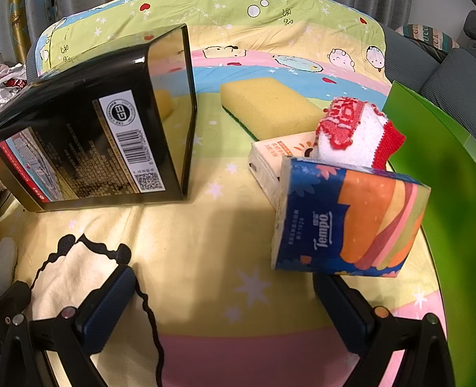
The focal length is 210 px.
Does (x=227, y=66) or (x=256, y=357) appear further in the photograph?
(x=227, y=66)

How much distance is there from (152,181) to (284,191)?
2.66 inches

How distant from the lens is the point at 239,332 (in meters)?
0.086

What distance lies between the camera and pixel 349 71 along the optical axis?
0.388 meters

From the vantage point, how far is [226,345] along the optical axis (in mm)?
81

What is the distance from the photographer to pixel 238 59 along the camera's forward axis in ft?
1.124

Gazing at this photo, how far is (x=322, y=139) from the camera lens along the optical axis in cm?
10.0

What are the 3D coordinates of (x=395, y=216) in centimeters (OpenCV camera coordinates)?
(6.4, 0.8, 6.8)

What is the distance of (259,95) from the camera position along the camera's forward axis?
0.178 m

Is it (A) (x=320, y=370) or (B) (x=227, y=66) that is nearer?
(A) (x=320, y=370)

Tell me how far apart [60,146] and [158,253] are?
0.080 m

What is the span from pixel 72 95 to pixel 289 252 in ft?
0.377

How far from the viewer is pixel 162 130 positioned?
0.279ft

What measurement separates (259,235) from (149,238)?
0.213 feet

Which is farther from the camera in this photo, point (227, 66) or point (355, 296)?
point (227, 66)

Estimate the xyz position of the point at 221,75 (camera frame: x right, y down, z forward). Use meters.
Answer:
(-0.022, -0.172, 0.278)

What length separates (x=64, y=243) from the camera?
4.21 inches
